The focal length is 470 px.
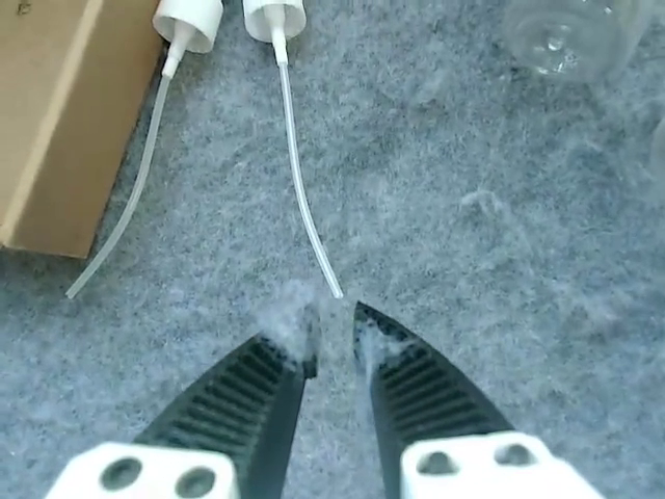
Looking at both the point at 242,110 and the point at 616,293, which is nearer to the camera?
the point at 616,293

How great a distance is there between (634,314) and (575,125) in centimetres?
6.9

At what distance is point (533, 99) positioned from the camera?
17.2 centimetres

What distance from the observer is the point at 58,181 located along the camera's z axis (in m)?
0.156

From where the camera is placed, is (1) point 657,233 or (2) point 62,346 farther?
(2) point 62,346

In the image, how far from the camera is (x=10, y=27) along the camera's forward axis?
0.203m

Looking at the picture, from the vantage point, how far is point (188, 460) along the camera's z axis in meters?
0.076

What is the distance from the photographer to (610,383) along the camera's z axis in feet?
0.515

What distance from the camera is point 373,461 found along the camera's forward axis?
0.163 metres

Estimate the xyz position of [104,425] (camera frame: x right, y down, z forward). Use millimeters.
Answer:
(-85, 66, 176)

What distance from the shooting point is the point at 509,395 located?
16.0 cm

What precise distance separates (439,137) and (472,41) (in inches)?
1.56

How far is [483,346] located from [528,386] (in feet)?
0.063

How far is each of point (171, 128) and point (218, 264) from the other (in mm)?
59

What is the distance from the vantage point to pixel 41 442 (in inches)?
7.02

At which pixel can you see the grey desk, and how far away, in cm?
(540, 239), 16.6 cm

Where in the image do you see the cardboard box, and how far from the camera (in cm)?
(52, 125), 14.7 cm

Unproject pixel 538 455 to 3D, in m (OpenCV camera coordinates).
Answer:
(0.033, 0.033, 0.076)

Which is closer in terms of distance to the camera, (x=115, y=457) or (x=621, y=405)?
(x=115, y=457)
